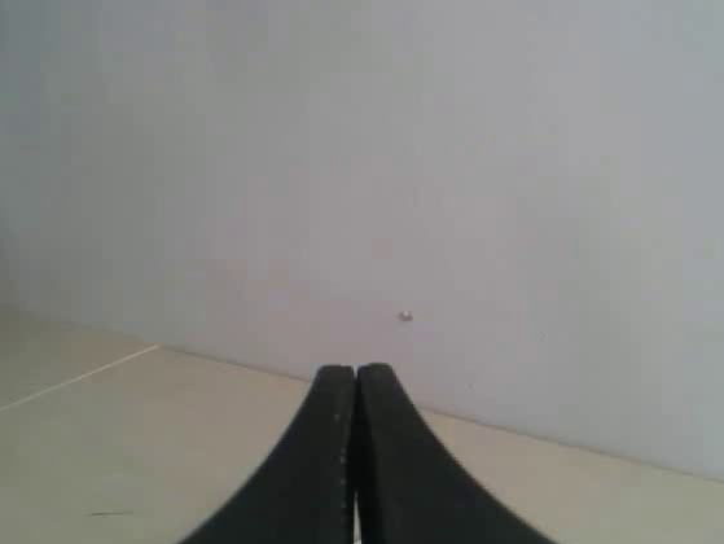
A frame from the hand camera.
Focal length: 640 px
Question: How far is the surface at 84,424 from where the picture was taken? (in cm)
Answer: 83.1 cm

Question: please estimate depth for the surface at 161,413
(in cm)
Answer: 84.9 cm

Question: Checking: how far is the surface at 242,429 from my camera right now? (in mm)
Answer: 798 mm

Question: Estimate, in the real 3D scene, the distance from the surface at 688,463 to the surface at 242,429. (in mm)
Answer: 493 mm

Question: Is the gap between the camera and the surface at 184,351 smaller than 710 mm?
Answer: no

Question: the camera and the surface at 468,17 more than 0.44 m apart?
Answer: yes

